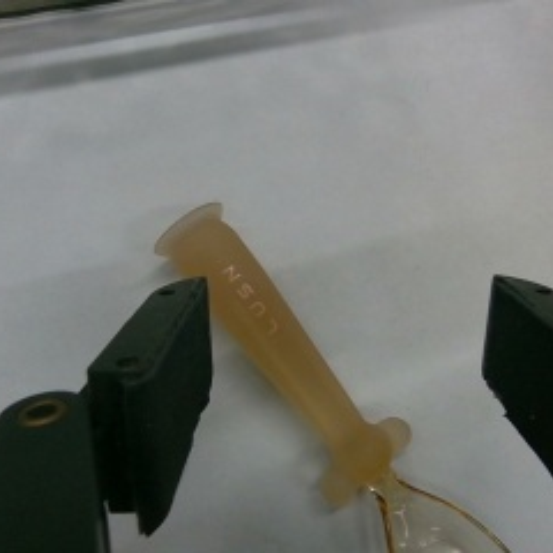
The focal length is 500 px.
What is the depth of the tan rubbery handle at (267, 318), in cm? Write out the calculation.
True size: about 8.6 cm
Edge pixels: (194, 212), (377, 477)
Size in pixels = sqrt((377 - 194)^2 + (477 - 212)^2) = 322 px
Distance from the camera = focal length * true size / size in pixels = 500 * 8.6 / 322 = 13.4 cm
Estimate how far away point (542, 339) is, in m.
0.082
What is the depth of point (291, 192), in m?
0.148
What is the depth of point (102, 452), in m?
0.064
